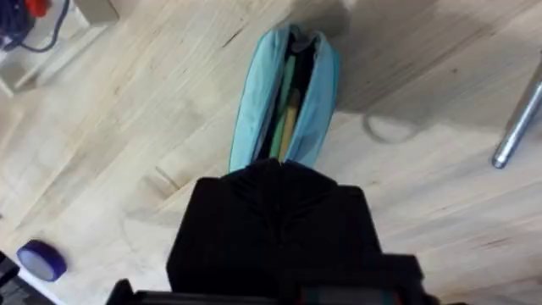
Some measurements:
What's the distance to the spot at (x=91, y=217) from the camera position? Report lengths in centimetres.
54.3
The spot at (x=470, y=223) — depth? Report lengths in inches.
13.2
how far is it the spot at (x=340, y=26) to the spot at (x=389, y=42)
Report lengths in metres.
0.045
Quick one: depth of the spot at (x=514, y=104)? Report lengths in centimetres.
26.4
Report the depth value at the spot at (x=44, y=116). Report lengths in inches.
17.5
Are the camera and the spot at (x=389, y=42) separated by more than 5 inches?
Yep.
